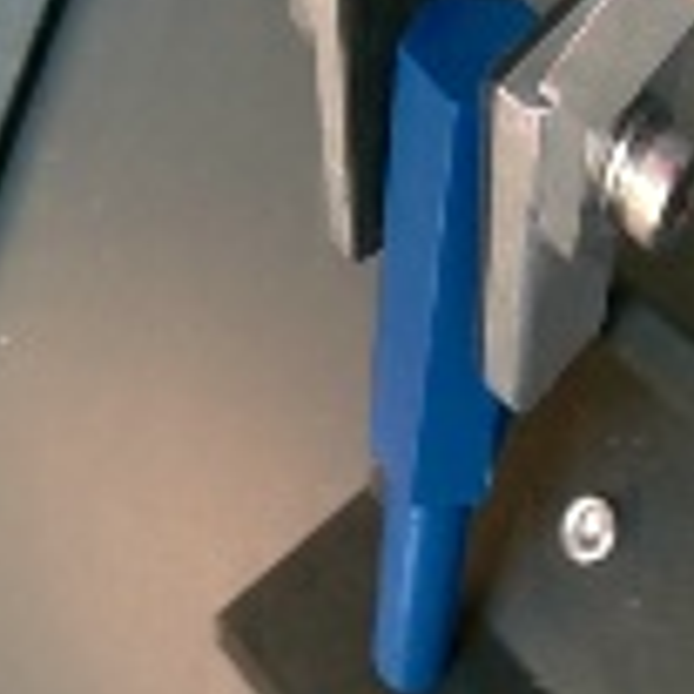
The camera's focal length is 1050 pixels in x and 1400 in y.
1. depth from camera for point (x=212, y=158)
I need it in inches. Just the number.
11
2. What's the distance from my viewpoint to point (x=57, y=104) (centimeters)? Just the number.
30
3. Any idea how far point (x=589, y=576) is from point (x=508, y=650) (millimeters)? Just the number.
20
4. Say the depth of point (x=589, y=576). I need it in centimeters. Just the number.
19
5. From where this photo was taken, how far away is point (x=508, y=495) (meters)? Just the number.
0.21
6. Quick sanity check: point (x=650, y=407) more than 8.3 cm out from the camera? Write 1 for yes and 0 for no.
1
